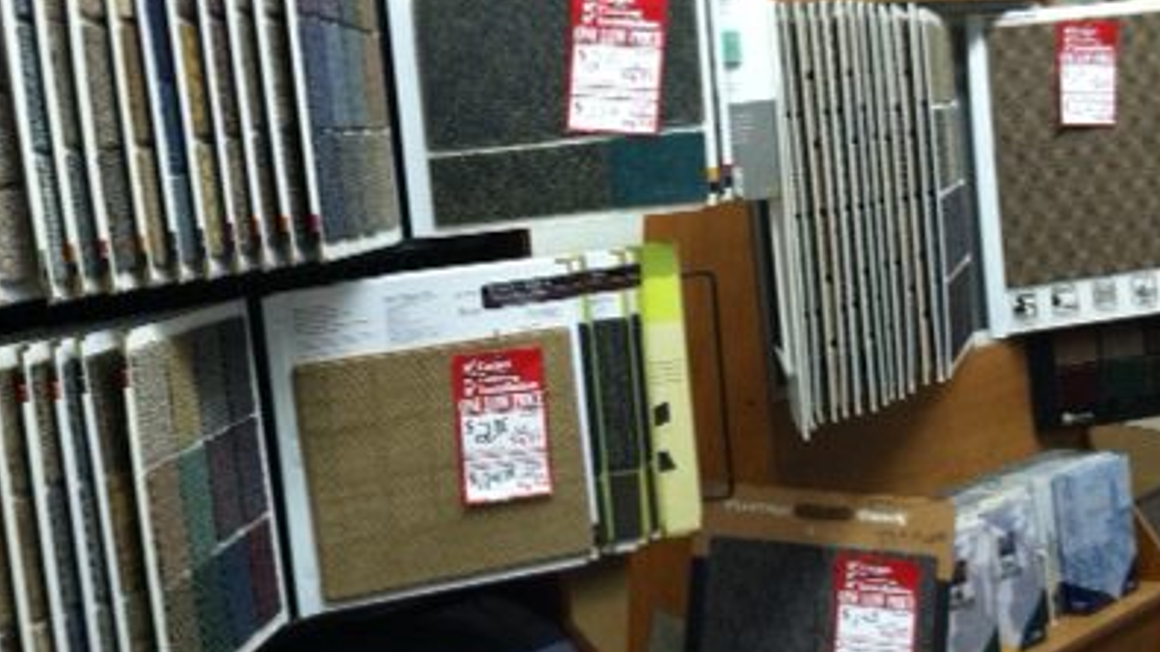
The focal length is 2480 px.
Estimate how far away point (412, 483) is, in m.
3.489
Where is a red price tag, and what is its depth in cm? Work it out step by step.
Position in the image: (500, 424)
Opposite edges: (497, 350), (506, 500)
Size in the image = √((506 - 497)² + (500 - 350)²) = 150 px
Physical size ≈ 21.2 cm
Depth = focal length × physical size / size in the image = 2480 × 21.2 / 150 = 350.5 cm
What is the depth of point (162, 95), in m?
3.120
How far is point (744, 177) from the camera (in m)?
3.564
